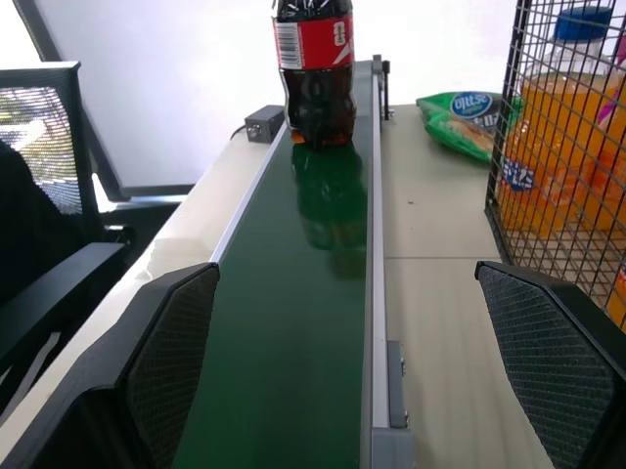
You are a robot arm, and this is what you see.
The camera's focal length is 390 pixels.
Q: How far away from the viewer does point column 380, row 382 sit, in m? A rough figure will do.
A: 0.14 metres, roughly.
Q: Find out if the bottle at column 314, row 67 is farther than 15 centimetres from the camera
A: yes
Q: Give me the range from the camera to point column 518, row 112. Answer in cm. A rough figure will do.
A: Maybe 28 centimetres.
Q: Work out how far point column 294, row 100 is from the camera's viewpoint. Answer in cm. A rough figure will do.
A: The depth is 31 centimetres.
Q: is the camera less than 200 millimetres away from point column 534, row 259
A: no
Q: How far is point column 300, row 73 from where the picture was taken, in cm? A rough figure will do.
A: Approximately 29 centimetres.
